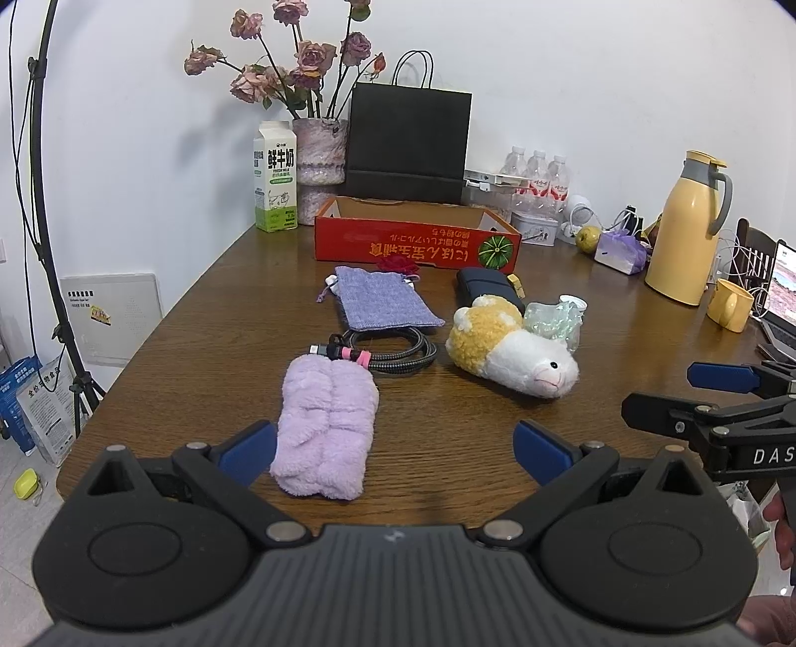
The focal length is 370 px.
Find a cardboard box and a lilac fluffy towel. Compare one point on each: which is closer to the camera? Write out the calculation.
Cardboard box: at (354, 230), depth ≈ 53.5 cm
Lilac fluffy towel: at (324, 436), depth ≈ 19.3 cm
Depths: 19.3 < 53.5
Answer: lilac fluffy towel
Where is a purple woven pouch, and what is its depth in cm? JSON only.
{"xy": [374, 299], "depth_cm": 40.8}
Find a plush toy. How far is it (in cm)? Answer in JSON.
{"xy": [490, 344], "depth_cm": 29.3}
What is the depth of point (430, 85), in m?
0.731
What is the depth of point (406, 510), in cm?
19.8
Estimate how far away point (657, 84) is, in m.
0.707
